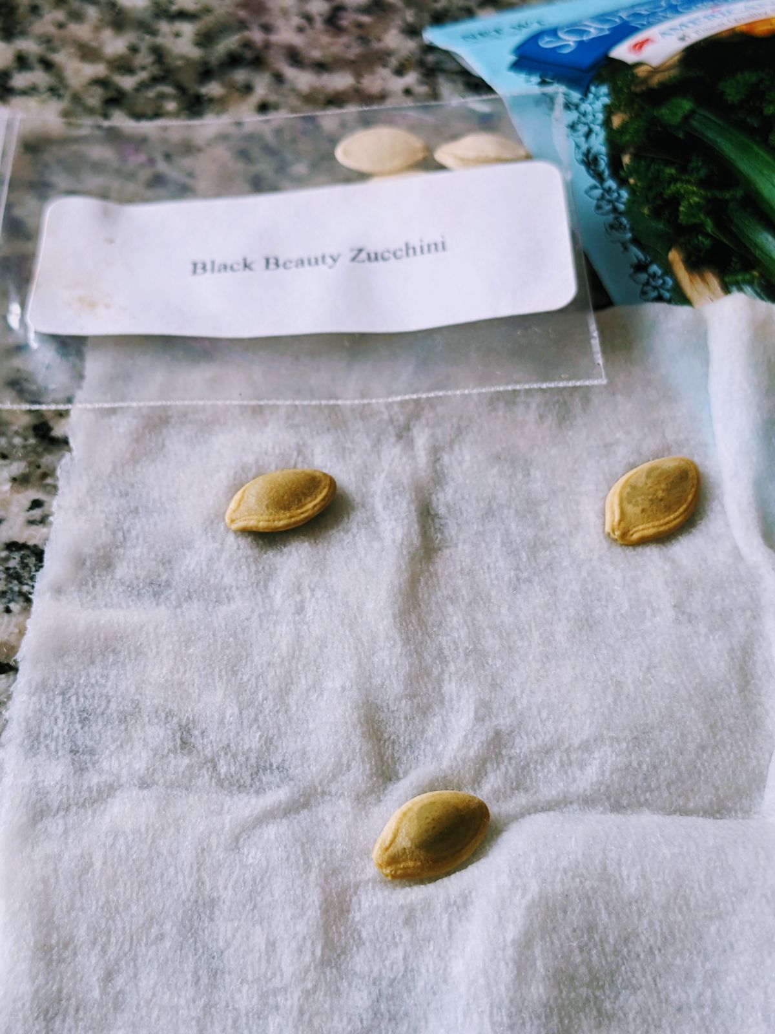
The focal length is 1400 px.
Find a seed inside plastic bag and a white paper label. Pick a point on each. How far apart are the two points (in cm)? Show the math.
Seed inside plastic bag: at (480, 151), depth ≈ 19.0 cm
White paper label: at (311, 256), depth ≈ 18.3 cm
Gap across the image ≈ 2.7 cm
Depth gap = 19.0 - 18.3 = 0.7 cm
Straight-line distance = √(gap across the image² + depth gap²) = √(2.7² + 0.7²) = 2.8 cm
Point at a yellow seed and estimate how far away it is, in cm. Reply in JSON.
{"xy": [431, 835], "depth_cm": 14.2}
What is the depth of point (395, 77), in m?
0.21
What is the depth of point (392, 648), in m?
0.15
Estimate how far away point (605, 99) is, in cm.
18.7
